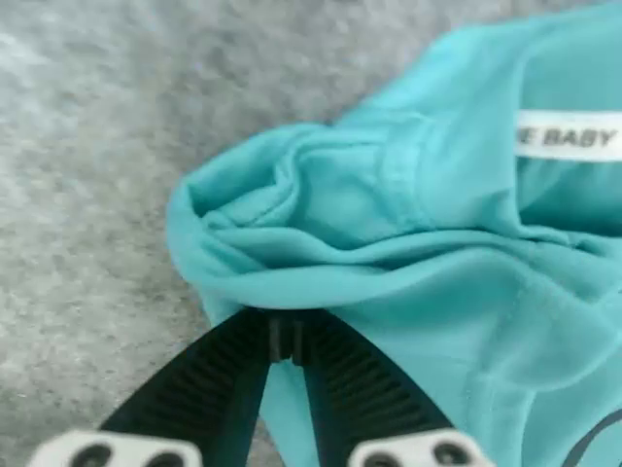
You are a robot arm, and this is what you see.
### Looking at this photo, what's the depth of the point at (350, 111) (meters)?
0.101

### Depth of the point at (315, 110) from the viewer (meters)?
0.103

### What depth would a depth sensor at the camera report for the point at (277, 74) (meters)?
0.100

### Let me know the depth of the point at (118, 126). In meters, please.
0.105

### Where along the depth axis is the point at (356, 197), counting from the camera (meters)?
0.108

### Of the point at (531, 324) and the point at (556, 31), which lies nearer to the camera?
point at (556, 31)

